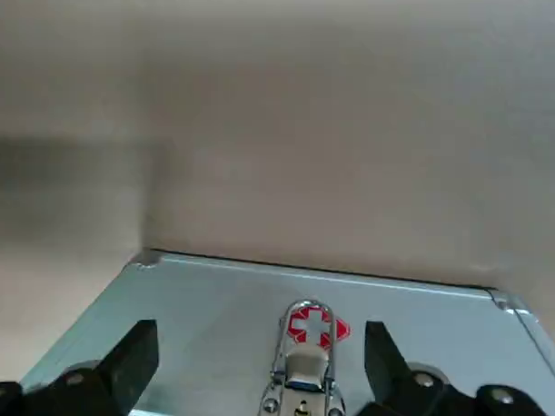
> Estimate the camera's range to the surface at column 216, row 22.
about 6.8 inches
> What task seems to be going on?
The gripper seems to be approaching a metal case, perhaps to undo its latch.
> Find the depth of the surface at column 393, row 233.
about 8.2 inches
> Please determine how far apart the surface at column 125, row 253 and the white cross at column 316, row 326 are.
about 5.9 inches
> camera to the surface at column 230, row 394 longer than camera to the white cross at column 316, row 326? (yes/no)
no
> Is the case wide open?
No, the case looks closed.
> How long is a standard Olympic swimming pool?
50 metres
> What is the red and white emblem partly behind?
The metal latch
